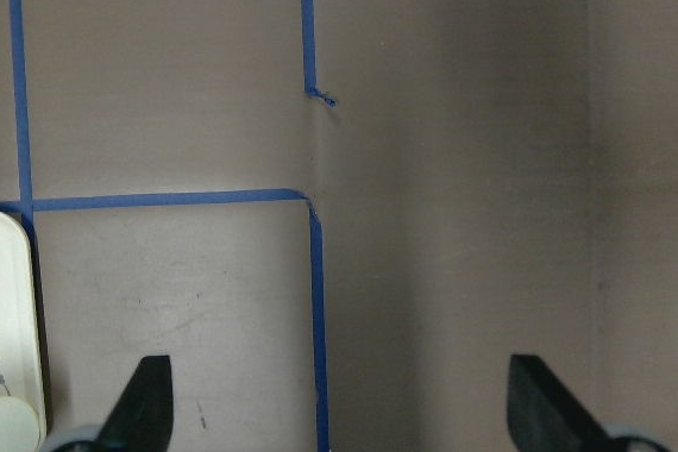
which direction should the robot hand go, and how much, to face the white cup straight on
(Unit: millimetres) A rough figure will do. Just the number. Positive means left and down.
241, 165

How much does the wrist need to advance for the fingertips to be even with the white cup? (Unit: millimetres) A rough figure will do. Just the number.
237

